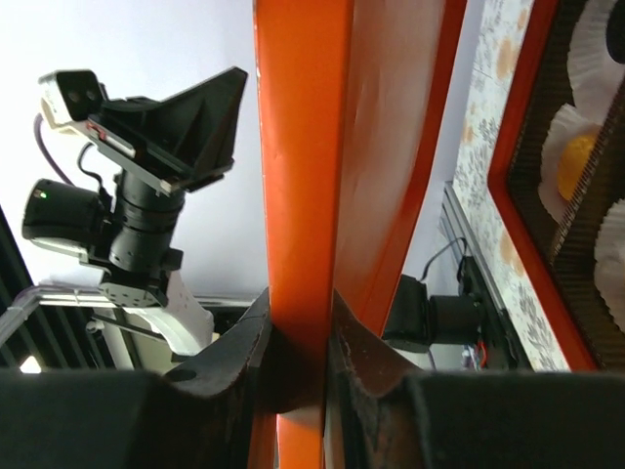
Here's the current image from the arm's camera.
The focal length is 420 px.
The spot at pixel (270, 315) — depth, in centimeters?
10.4 centimeters

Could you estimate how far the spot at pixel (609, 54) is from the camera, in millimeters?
272 millimeters

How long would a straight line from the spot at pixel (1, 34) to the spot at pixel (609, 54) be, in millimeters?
841 millimeters

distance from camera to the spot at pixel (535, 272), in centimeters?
28.7 centimeters

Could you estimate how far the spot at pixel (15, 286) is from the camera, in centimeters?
187.8 centimeters

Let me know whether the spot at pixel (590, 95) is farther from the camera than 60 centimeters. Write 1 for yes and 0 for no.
0

